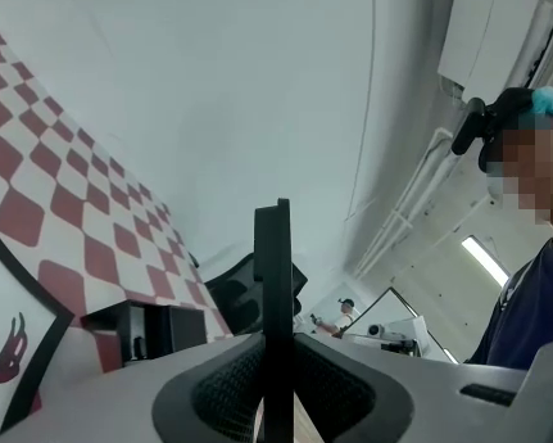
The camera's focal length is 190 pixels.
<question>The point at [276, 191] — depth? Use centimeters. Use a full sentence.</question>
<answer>Seen from the camera, the point at [276, 191] lies at a depth of 121 centimetres.</answer>
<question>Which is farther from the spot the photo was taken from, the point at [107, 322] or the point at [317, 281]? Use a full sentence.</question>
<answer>In terms of distance to the camera, between the point at [107, 322] and the point at [317, 281] the larger belongs to the point at [317, 281].</answer>
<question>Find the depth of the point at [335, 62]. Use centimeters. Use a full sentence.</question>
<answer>The camera sees the point at [335, 62] at a depth of 80 centimetres.</answer>
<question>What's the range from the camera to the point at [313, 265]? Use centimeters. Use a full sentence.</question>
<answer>The camera sees the point at [313, 265] at a depth of 272 centimetres.</answer>
